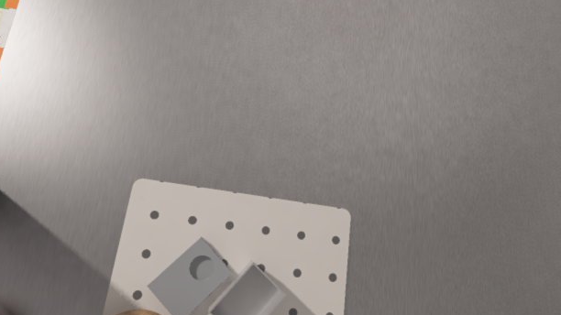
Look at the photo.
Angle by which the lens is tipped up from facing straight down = 16°
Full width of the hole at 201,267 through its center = 27 millimeters
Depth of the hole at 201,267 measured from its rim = 5 millimeters
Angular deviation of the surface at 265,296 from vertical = 90°
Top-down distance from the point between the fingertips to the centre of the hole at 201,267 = 49 millimeters
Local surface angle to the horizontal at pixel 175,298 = 0°
